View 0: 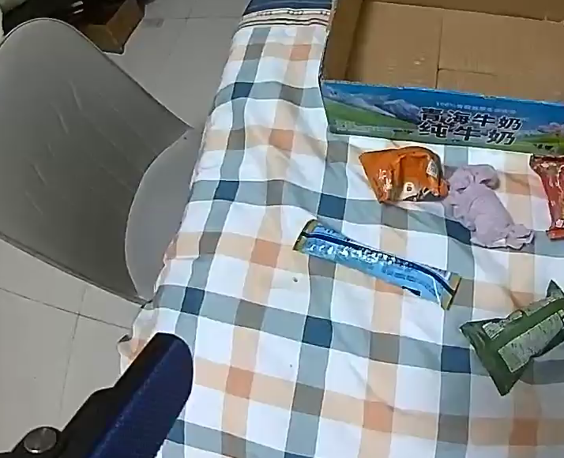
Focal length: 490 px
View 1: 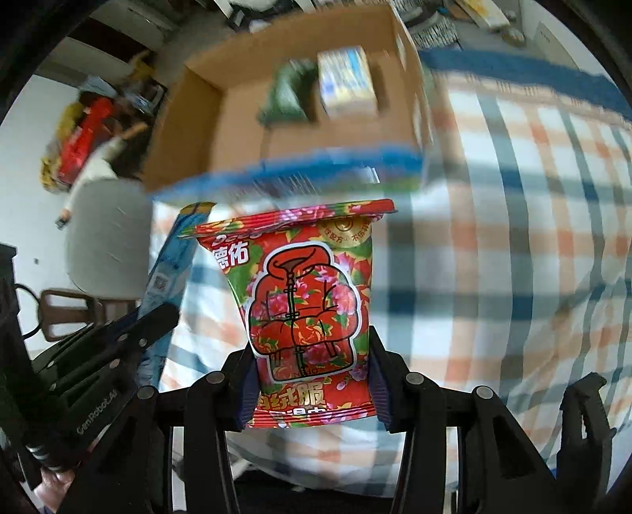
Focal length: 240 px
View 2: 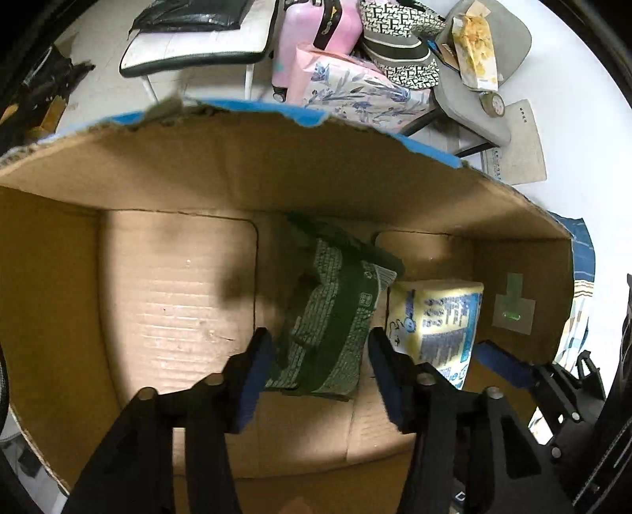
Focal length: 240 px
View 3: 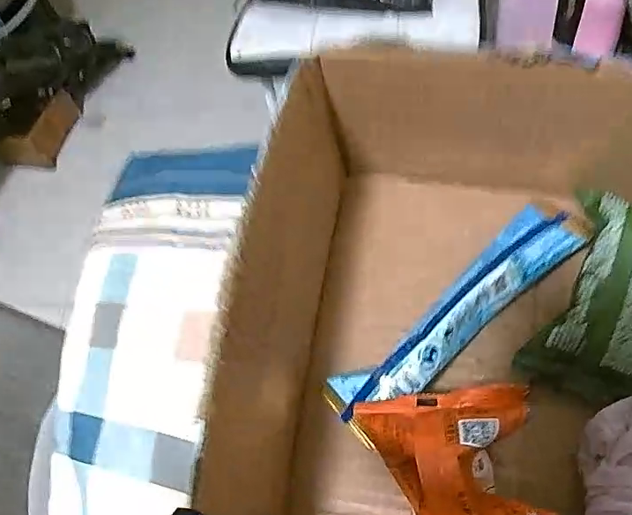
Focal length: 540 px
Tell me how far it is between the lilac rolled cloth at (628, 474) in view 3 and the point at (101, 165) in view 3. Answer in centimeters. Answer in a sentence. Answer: distance from the lilac rolled cloth at (628, 474) in view 3 to the point at (101, 165) in view 3 is roughly 154.1 cm
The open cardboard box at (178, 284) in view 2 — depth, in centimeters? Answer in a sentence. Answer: Along the camera's viewing axis, the open cardboard box at (178, 284) in view 2 is 14.1 cm out.
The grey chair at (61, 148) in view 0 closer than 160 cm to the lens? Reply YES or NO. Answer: YES
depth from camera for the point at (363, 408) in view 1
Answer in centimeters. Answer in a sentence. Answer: The camera is separated from the point at (363, 408) in view 1 by 9.7 cm.
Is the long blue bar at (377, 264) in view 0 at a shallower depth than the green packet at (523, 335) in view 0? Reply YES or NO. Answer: NO
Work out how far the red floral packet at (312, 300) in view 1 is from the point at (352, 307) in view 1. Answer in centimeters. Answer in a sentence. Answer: A string stretched from the red floral packet at (312, 300) in view 1 to the point at (352, 307) in view 1 would measure 1.5 cm.
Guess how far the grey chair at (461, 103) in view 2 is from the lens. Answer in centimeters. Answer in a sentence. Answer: The grey chair at (461, 103) in view 2 appears at a camera distance of 60.2 cm.
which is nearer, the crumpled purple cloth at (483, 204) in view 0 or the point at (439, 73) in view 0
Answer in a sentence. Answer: Of the two, the crumpled purple cloth at (483, 204) in view 0 and the point at (439, 73) in view 0, the one nearest the camera is the crumpled purple cloth at (483, 204) in view 0.
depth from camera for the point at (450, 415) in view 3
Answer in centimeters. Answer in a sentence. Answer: From the lens, the point at (450, 415) in view 3 is about 24.7 cm away.
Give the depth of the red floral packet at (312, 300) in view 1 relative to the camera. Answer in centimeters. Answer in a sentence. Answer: The z-distance from the camera to the red floral packet at (312, 300) in view 1 is 9.3 cm.
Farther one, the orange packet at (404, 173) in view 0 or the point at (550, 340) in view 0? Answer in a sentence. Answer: Depth comparison of the orange packet at (404, 173) in view 0 and the point at (550, 340) in view 0: the farther is the orange packet at (404, 173) in view 0.
